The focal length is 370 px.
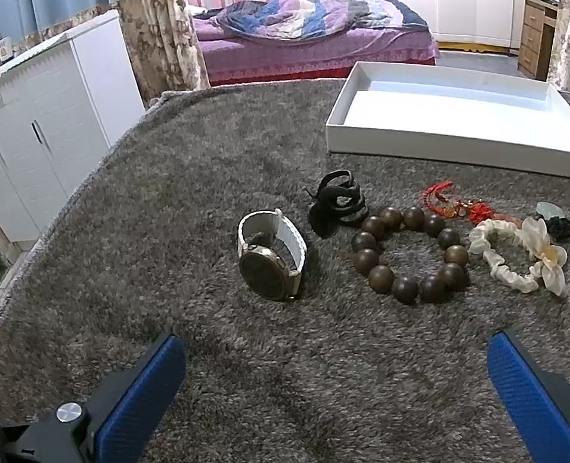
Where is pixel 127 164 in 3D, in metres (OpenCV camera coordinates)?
(-0.236, -0.098, 0.509)

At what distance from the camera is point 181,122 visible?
58.9 centimetres

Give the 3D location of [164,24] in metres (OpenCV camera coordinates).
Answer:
(-0.605, -0.974, 1.501)

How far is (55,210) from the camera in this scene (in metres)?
1.478

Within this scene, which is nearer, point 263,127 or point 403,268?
point 403,268

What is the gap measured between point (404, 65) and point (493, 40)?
3.517 metres

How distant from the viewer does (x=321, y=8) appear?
2358 millimetres

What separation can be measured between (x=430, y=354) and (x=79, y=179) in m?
1.490

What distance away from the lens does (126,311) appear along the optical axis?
1.012ft

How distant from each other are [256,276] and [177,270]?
0.291ft

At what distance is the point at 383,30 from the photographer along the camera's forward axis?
2.092 m

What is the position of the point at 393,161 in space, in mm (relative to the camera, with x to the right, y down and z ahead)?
(127, -83, 420)

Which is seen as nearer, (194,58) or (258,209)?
(258,209)

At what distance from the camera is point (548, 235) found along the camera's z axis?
26.7 cm

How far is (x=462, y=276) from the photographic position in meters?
0.273

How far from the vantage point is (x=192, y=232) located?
0.374 metres

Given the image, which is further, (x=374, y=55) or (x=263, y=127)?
(x=374, y=55)

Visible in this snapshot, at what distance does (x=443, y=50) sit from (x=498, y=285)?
150.05 inches

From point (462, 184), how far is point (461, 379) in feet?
0.759

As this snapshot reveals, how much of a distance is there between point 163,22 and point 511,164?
5.511 ft

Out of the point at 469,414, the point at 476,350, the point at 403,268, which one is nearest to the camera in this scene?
the point at 469,414

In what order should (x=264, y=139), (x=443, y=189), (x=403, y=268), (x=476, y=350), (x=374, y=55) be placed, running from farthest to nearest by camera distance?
(x=374, y=55)
(x=264, y=139)
(x=443, y=189)
(x=403, y=268)
(x=476, y=350)

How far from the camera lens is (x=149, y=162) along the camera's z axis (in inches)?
19.71
